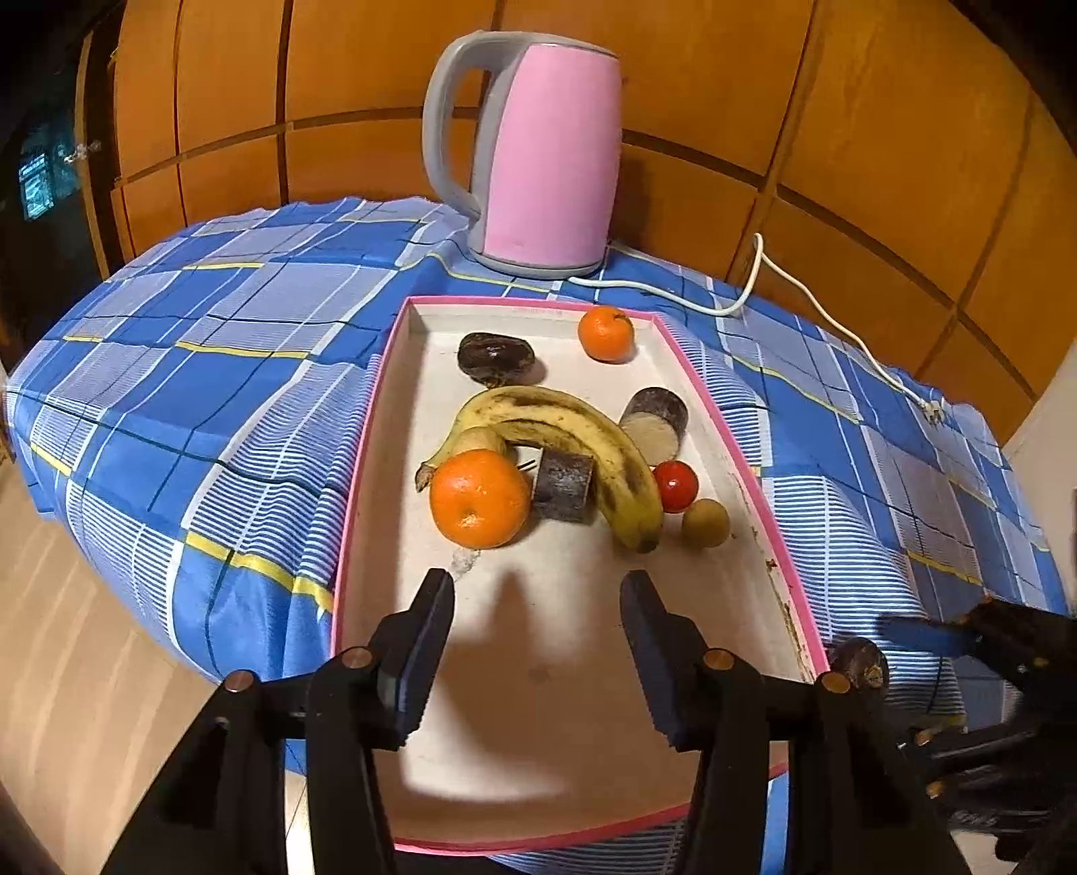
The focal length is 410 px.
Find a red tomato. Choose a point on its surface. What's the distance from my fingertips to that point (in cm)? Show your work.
Where the fingertips would meet: pixel (534, 577), depth ≈ 13.1 cm
Red tomato: pixel (678, 484), depth ≈ 19.1 cm
Forward = object depth - fingertip depth = 19.1 - 13.1 = 6.0 cm
Right of the fingertips ≈ 6.9 cm
Down from the fingertips ≈ -2.8 cm
Distance = √(forward² + right² + down²) = √(6.0² + 6.9² + (-2.8)²) = 9.6 cm
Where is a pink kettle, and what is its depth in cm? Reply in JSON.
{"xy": [536, 204], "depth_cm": 30.9}
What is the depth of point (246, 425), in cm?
20.4
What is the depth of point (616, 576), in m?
0.178
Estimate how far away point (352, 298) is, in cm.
31.4
